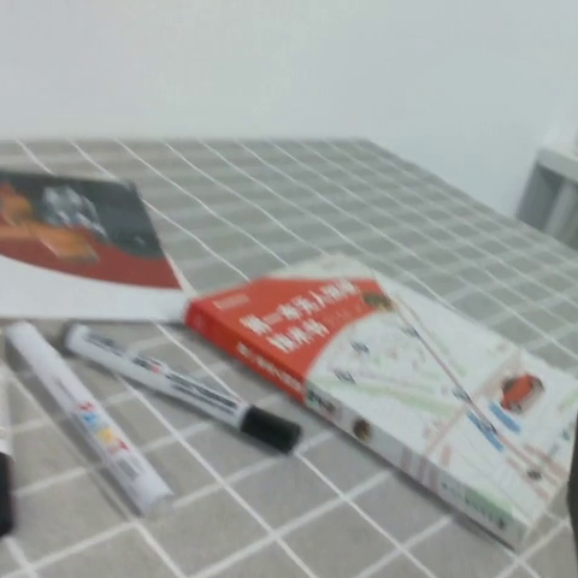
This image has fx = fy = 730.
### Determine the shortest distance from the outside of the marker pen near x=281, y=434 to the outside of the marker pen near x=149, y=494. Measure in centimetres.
1.3

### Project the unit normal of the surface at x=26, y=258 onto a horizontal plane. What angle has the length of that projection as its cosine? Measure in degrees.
90

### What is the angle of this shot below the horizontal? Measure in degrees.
28

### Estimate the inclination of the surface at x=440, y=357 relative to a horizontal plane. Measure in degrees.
1

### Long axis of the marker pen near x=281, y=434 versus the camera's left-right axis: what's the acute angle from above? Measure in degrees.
24

